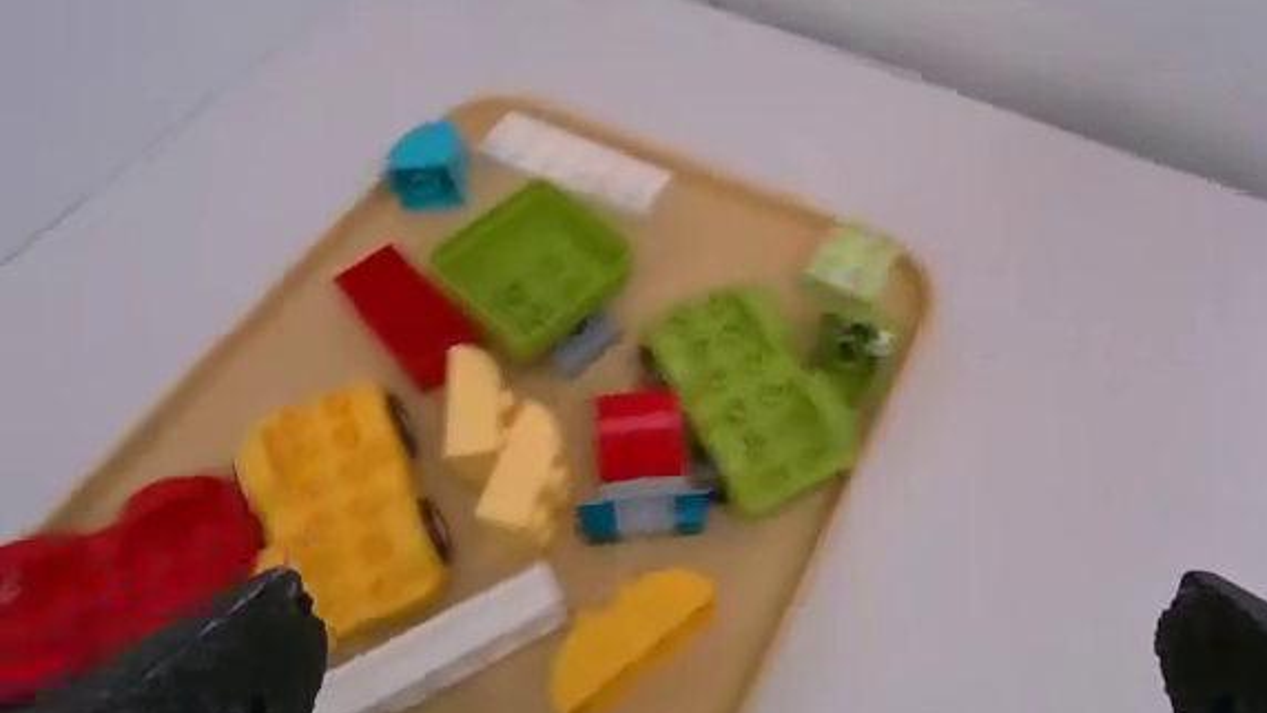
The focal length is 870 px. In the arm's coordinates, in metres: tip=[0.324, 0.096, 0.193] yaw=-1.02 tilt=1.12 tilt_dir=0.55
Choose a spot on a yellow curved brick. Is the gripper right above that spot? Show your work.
Yellow curved brick: pixel (627, 638)
Where the gripper would land: below the image
Offset right in the image ≈ -0.032 m
Offset up in the image ≈ 0.058 m
Image right, in the arm's axes = (cos(yaw), sin(yaw)) = (cos(-1.02), sin(-1.02)) = (0.523, -0.852)
Image up, in the arm's axes = (-sin(yaw), cos(yaw)) = (0.852, 0.523)
Move = offset right × image right + offset up × image up = -0.032 × (0.523, -0.852) + 0.058 × (0.852, 0.523) = (0.033, 0.058) m
Goal = tip + move = (0.324, 0.096) + (0.033, 0.058) = (0.357, 0.154) m
Distance to move = √(0.033² + 0.058²) = 0.067 m
Lined up (within 0.02 m)? 0.067 ≥ 0.02, so no
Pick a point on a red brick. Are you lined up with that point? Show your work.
Red brick: pixel (643, 435)
Where the gripper would land: below the image
Offset right in the image ≈ -0.031 m
Offset up in the image ≈ 0.134 m
Image right, in the arm's axes = (cos(yaw), sin(yaw)) = (cos(-1.02), sin(-1.02)) = (0.523, -0.852)
Image up, in the arm's axes = (-sin(yaw), cos(yaw)) = (0.852, 0.523)
Move = offset right × image right + offset up × image up = -0.031 × (0.523, -0.852) + 0.134 × (0.852, 0.523) = (0.098, 0.096) m
Goal = tip + move = (0.324, 0.096) + (0.098, 0.096) = (0.422, 0.192) m
Distance to move = √(0.098² + 0.096²) = 0.137 m
Lined up (within 0.02 m)? 0.137 ≥ 0.02, so no
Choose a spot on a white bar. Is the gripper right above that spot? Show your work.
White bar: pixel (444, 643)
Where the gripper would land: below the image
Offset right in the image ≈ -0.089 m
Offset up in the image ≈ 0.054 m
Image right, in the arm's axes = (cos(yaw), sin(yaw)) = (cos(-1.02), sin(-1.02)) = (0.523, -0.852)
Image up, in the arm's axes = (-sin(yaw), cos(yaw)) = (0.852, 0.523)
Move = offset right × image right + offset up × image up = -0.089 × (0.523, -0.852) + 0.054 × (0.852, 0.523) = (-0.001, 0.104) m
Goal = tip + move = (0.324, 0.096) + (-0.001, 0.104) = (0.323, 0.200) m
Distance to move = √((-0.001)² + 0.104²) = 0.104 m
Lined up (within 0.02 m)? 0.104 ≥ 0.02, so no
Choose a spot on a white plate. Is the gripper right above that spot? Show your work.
White plate: pixel (577, 162)
Where the gripper would land: below the image
Offset right in the image ≈ -0.074 m
Offset up in the image ≈ 0.294 m
Image right, in the arm's axes = (cos(yaw), sin(yaw)) = (cos(-1.02), sin(-1.02)) = (0.523, -0.852)
Image up, in the arm's axes = (-sin(yaw), cos(yaw)) = (0.852, 0.523)
Move = offset right × image right + offset up × image up = -0.074 × (0.523, -0.852) + 0.294 × (0.852, 0.523) = (0.212, 0.217) m
Goal = tip + move = (0.324, 0.096) + (0.212, 0.217) = (0.536, 0.313) m
Distance to move = √(0.212² + 0.217²) = 0.303 m
Lined up (within 0.02 m)? 0.303 ≥ 0.02, so no
